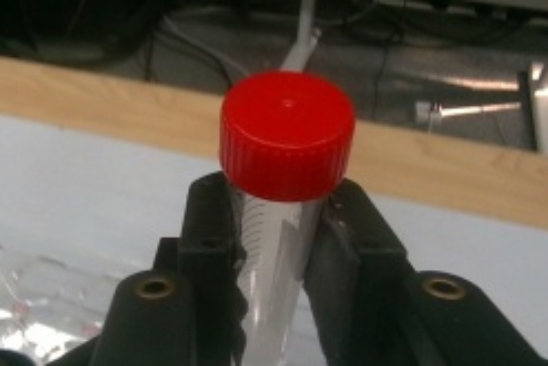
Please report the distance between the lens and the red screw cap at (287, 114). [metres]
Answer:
0.062
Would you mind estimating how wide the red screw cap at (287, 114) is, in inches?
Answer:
0.7
